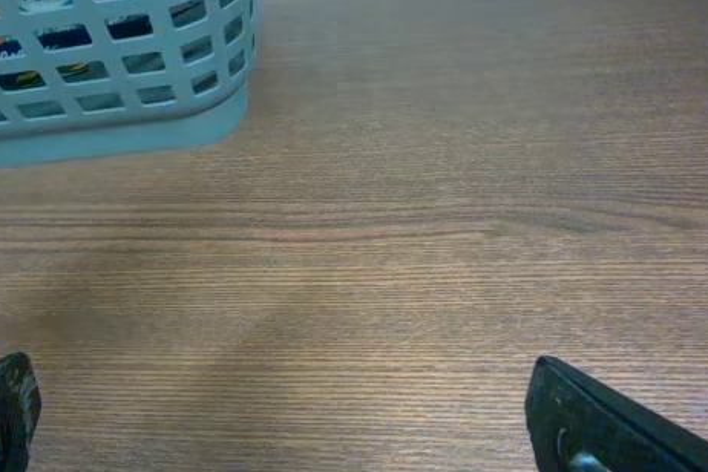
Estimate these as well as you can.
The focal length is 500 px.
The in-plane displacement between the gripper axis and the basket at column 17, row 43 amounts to 0.14 m to the left and 0.04 m up.
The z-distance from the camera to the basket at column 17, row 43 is 0.26 m.
